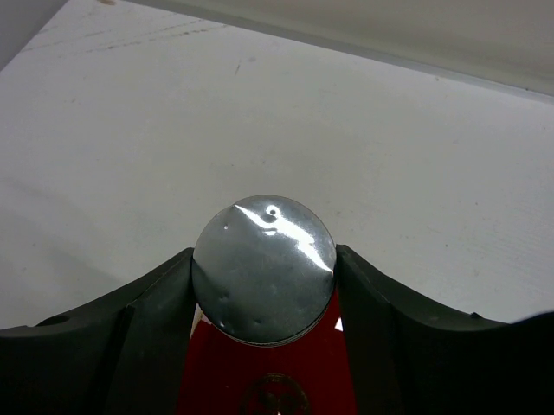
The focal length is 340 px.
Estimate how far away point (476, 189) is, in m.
0.323
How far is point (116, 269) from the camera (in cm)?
31.5
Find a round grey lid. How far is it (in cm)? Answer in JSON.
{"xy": [264, 255], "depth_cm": 13.2}
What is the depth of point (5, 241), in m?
0.335
